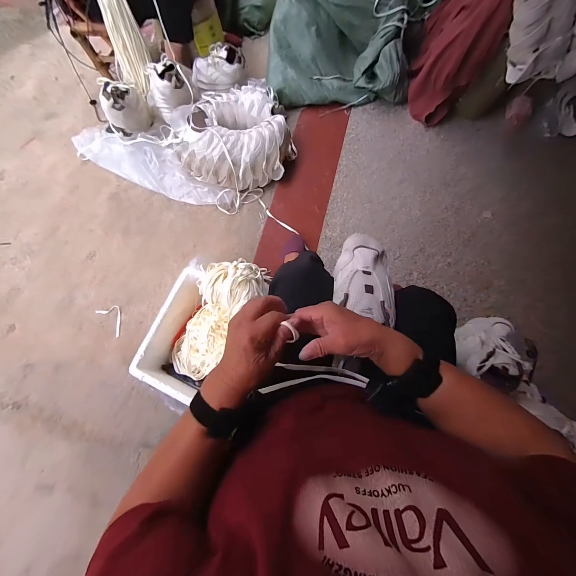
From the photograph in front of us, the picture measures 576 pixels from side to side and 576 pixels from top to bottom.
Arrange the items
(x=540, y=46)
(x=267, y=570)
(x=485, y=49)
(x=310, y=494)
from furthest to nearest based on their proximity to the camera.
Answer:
(x=485, y=49) > (x=540, y=46) > (x=310, y=494) > (x=267, y=570)

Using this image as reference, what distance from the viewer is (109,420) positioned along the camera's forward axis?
828 millimetres

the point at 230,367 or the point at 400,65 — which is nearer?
the point at 230,367

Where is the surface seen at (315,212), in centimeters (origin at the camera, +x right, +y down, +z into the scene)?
(10.4, -29.2, 100.5)

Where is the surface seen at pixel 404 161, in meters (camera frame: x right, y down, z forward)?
(0.480, -0.521, 1.072)

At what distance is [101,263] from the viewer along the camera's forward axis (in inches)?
39.61

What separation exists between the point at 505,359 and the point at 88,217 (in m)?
1.490

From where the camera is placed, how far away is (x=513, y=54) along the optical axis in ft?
2.772

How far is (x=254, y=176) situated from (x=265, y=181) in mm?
48

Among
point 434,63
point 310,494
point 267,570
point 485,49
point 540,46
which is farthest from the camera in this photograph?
point 434,63

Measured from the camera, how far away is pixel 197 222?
102.9cm

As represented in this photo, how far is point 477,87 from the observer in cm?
100.7

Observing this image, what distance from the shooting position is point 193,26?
107.2cm

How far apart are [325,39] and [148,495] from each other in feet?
5.048

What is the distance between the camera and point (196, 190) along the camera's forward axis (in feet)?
3.408

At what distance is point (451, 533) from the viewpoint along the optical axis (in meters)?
0.189

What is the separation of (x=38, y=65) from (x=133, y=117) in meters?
0.782

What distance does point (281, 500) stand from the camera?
217mm

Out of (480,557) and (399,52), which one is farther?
(399,52)

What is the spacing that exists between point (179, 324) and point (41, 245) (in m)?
0.724

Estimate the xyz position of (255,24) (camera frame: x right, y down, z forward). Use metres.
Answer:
(-0.163, -1.320, 1.306)

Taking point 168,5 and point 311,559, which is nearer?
point 311,559

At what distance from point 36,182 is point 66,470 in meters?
1.142
